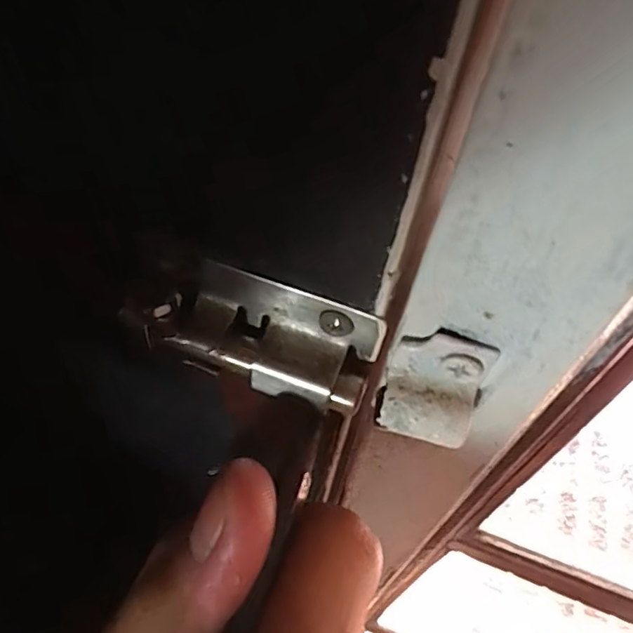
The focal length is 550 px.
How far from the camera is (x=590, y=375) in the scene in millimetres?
104

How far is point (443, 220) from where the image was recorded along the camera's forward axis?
2.92 inches

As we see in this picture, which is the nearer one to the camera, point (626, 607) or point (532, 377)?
point (532, 377)

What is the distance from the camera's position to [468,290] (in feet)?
0.270

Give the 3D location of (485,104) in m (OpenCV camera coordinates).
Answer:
(0.018, -0.023, 0.060)

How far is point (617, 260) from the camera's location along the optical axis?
0.070 m

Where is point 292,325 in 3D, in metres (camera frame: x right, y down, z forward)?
(-0.004, 0.002, 0.101)

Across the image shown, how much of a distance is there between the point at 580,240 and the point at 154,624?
0.292 ft

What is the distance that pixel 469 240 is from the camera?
75mm

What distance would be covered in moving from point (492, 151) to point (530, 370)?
0.042 m

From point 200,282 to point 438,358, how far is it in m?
0.044

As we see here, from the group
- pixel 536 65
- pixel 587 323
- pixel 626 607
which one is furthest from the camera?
pixel 626 607

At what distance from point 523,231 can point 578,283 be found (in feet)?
0.038

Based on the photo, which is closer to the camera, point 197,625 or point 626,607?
point 197,625

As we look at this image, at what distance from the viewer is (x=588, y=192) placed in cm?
6.4

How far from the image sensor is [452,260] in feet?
0.259

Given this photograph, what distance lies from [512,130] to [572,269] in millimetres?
22

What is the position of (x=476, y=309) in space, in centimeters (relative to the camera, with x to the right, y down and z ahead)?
(2.4, -0.1, 8.5)

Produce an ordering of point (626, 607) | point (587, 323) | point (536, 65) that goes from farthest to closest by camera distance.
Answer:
point (626, 607), point (587, 323), point (536, 65)

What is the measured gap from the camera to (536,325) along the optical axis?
84 millimetres

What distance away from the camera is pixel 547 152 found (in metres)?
0.062

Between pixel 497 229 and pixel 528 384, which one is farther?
pixel 528 384
